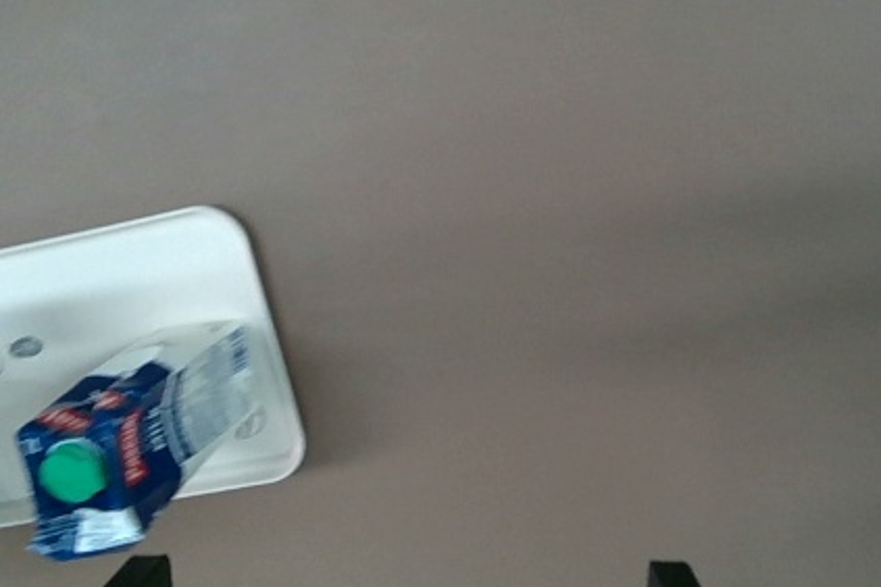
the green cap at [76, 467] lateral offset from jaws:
left: 19.9 centimetres
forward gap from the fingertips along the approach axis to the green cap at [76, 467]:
26.2 centimetres
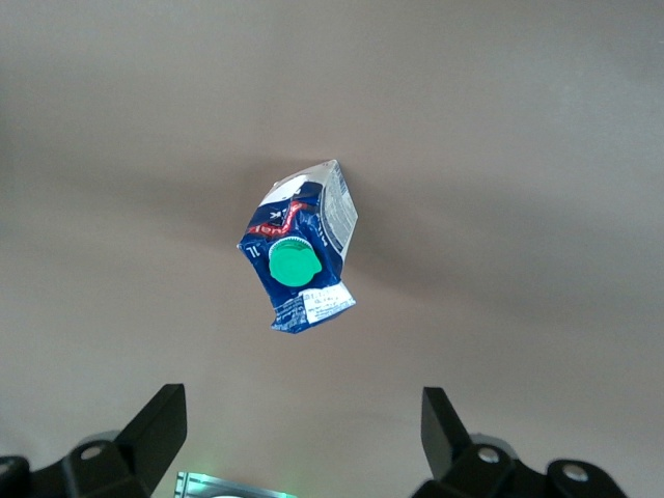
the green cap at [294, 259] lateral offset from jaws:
left: 1.5 centimetres
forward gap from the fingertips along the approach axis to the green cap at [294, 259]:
10.4 centimetres
